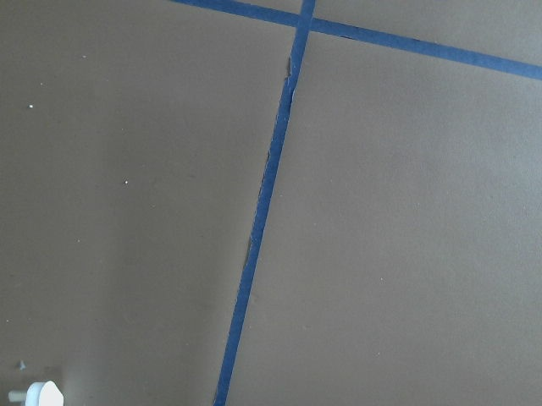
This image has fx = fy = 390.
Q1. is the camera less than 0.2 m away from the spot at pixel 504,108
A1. no

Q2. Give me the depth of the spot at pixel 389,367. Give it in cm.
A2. 33.1 cm

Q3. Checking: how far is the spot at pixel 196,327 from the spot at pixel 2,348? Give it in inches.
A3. 6.8 in

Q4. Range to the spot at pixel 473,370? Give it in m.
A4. 0.328 m

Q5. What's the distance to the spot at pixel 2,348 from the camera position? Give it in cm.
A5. 34.2 cm

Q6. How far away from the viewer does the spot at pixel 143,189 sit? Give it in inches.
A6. 12.8 in

